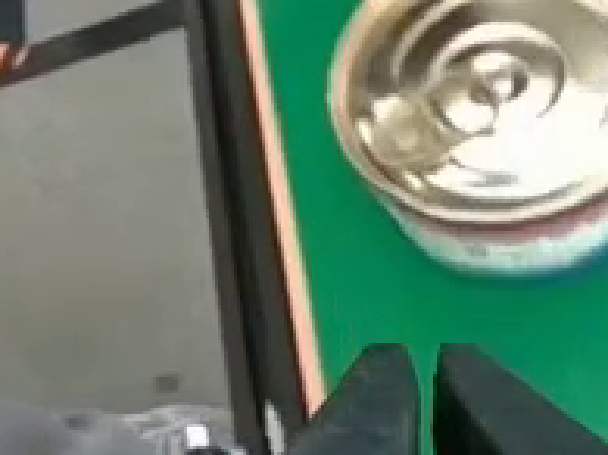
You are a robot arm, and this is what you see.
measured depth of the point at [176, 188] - 137 cm
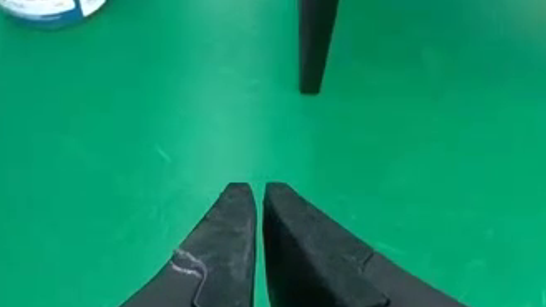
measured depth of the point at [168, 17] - 34 cm
